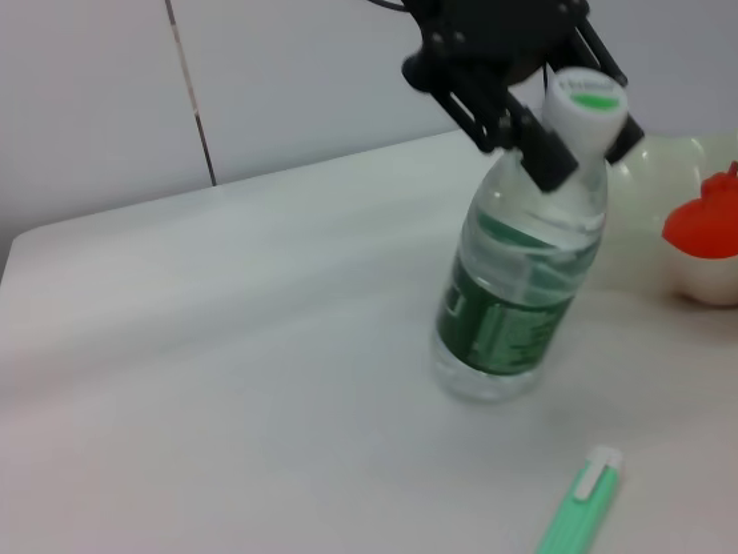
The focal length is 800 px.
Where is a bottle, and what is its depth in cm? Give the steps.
Pixel: (528, 247)
Opposite edges: (469, 210), (591, 259)
Apparent size = √((591 - 469)² + (259 - 210)²) = 131 px
Real size ≈ 5.7 cm
Depth = focal length · real size / apparent size = 800 · 5.7 / 131 = 34.8 cm
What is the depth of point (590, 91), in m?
0.323
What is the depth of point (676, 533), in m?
0.318
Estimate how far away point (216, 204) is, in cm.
79.9
